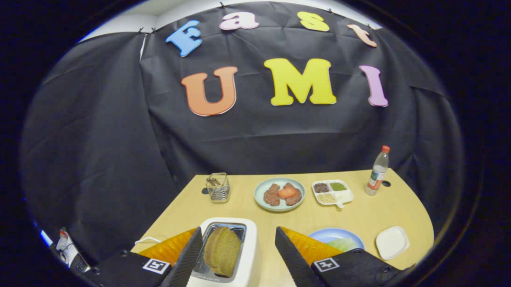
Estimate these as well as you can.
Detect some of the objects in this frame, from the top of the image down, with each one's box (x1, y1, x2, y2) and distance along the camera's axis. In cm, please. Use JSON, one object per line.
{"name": "yellow letter M", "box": [264, 58, 337, 105], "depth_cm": 58.1}
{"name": "orange letter U", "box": [181, 66, 238, 116], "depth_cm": 73.6}
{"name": "metal wire basket", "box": [206, 172, 230, 203], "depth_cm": 56.3}
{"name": "light blue plate", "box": [254, 177, 306, 212], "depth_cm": 61.4}
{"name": "white divided dish", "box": [312, 179, 354, 209], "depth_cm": 48.4}
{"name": "cooked meat piece", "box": [264, 184, 280, 206], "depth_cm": 56.3}
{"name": "bread slice", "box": [204, 227, 241, 277], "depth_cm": 18.9}
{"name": "blue plate", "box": [309, 228, 365, 250], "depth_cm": 34.3}
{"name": "green lettuce", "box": [327, 238, 358, 252], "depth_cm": 27.8}

